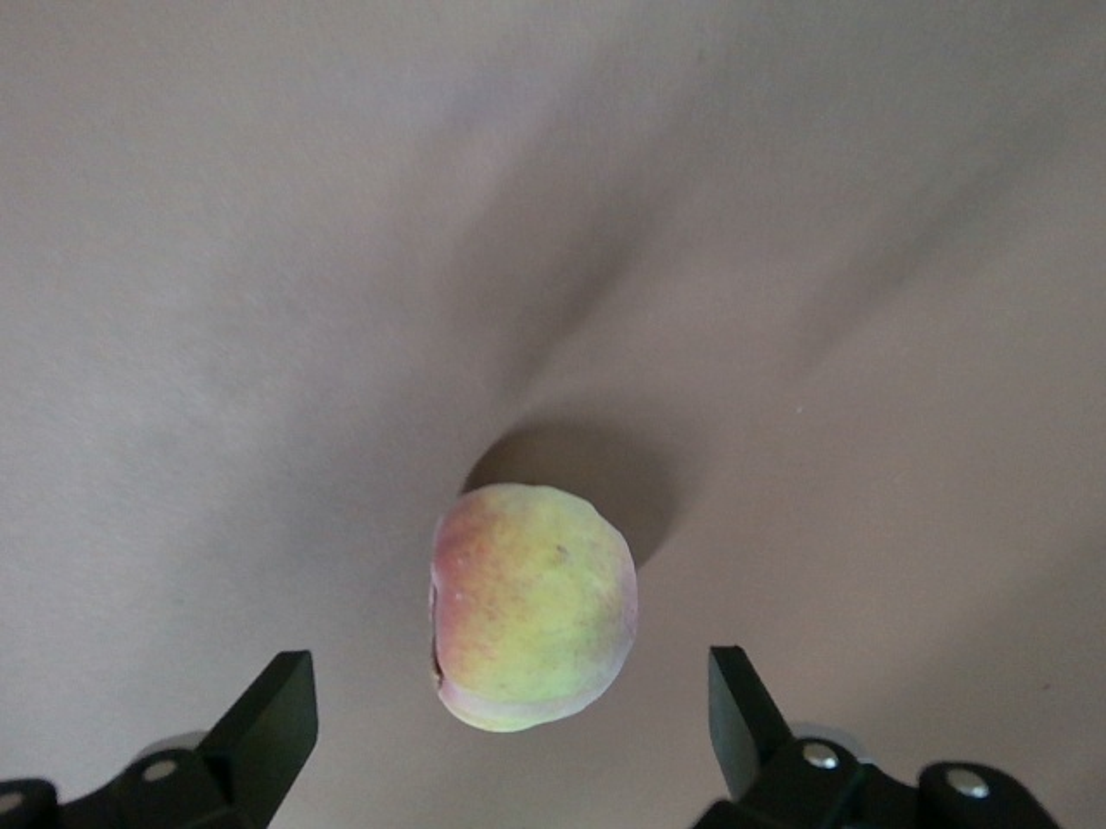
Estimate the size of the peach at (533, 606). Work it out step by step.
Real span ≈ 7.6 cm
Endpoints: (533, 486), (533, 726)
Span in pixels = 726 - 486 = 240 px
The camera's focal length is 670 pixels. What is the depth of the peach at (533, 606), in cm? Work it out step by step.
Depth = focal length * real span / span in pixels = 670 * 7.6 / 240 = 21.2 cm
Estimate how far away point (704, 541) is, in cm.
26.6
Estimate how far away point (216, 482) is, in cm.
24.0
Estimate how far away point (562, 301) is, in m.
0.219
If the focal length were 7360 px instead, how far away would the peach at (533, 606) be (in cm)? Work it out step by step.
Depth = focal length * real span / span in pixels = 7360 * 7.6 / 240 = 233.1 cm
